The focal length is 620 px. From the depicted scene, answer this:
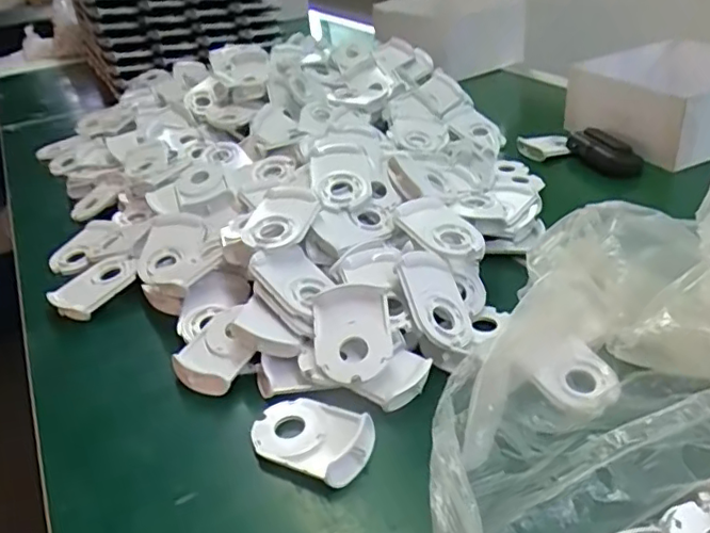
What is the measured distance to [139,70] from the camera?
3.666ft

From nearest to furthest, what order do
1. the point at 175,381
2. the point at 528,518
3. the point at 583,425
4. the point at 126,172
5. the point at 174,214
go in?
the point at 528,518 < the point at 583,425 < the point at 175,381 < the point at 174,214 < the point at 126,172

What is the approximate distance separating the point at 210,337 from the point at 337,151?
230 mm

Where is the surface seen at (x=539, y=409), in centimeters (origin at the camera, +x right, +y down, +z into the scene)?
(12.5, 9.7, 41.7)

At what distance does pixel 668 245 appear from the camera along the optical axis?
0.527 meters

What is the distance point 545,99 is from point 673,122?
1.870 feet

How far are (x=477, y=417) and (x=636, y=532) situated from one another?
0.344 feet

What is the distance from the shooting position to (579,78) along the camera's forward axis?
849 millimetres

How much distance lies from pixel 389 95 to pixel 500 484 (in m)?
0.645

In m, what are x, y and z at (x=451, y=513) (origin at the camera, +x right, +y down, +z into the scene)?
(0.054, 0.137, 0.343)

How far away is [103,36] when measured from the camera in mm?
1091

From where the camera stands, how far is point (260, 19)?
128.7 cm

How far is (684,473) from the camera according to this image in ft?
1.150

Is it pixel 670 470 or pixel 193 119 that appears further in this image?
pixel 193 119

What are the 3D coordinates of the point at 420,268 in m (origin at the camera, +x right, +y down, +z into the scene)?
(0.054, 0.001, 0.506)

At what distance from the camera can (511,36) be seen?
132.7 cm

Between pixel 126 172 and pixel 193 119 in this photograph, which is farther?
pixel 193 119

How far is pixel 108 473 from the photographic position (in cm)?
42.1

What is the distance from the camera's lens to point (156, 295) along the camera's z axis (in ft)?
1.825

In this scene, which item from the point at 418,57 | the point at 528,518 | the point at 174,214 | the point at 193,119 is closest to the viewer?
the point at 528,518

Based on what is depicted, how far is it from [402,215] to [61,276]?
344 mm

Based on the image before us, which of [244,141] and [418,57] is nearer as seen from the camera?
[244,141]

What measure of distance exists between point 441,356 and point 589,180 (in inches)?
18.26
